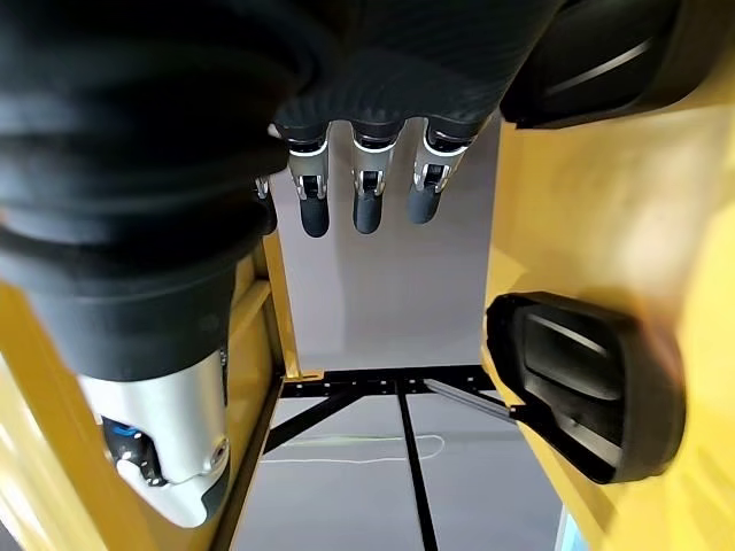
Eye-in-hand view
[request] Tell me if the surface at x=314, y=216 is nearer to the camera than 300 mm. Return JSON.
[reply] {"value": true}
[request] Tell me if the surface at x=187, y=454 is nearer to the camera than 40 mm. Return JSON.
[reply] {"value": false}
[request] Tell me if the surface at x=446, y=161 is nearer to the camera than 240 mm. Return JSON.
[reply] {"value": true}
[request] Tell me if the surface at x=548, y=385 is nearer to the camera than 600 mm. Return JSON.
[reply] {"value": true}
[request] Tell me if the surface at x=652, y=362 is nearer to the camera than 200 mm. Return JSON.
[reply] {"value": false}
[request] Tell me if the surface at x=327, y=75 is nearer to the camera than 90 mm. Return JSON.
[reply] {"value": true}
